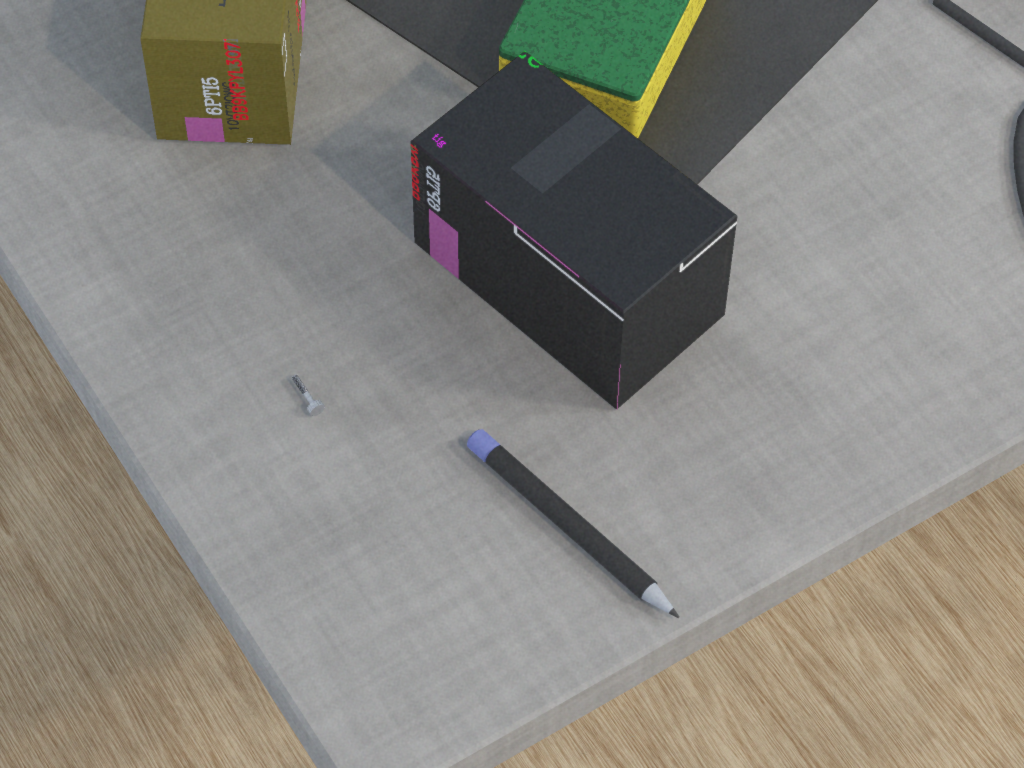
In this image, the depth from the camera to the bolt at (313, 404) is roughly 118 cm.
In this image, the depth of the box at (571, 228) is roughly 115 cm.
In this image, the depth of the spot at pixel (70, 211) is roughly 125 cm.
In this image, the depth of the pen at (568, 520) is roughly 115 cm.
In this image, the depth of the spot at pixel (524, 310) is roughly 120 cm.
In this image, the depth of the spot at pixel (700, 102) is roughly 128 cm.
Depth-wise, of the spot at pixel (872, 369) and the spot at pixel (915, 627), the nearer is the spot at pixel (872, 369).
